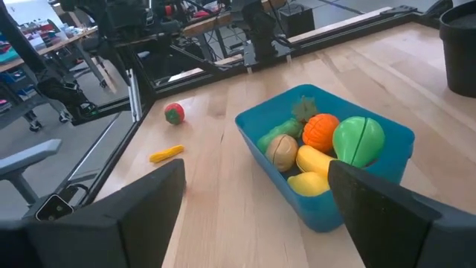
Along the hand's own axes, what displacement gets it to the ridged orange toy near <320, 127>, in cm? The TCP reaches the ridged orange toy near <320, 127> after a tool-frame translation of 9.4 centimetres right, 4.5 centimetres down and 19.3 centimetres forward.
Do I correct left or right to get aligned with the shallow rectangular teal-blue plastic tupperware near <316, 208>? Right.
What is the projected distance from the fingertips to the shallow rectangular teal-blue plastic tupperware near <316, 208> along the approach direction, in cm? Around 7.9 centimetres to go.
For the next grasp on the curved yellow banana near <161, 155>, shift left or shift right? It's left for the curved yellow banana near <161, 155>.
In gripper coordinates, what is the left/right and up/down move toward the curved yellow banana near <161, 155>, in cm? Move the gripper 15.1 centimetres left and 14.1 centimetres down.
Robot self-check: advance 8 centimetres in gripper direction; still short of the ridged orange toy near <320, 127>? Yes
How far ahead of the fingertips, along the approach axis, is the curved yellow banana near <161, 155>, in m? About 0.309 metres.
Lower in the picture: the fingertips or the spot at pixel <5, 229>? In the picture, the spot at pixel <5, 229> appears lower than the fingertips.
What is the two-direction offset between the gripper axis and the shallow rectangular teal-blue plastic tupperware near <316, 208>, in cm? Go 5.9 centimetres right and 8.1 centimetres down.
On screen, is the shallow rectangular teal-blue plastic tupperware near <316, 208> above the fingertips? No.
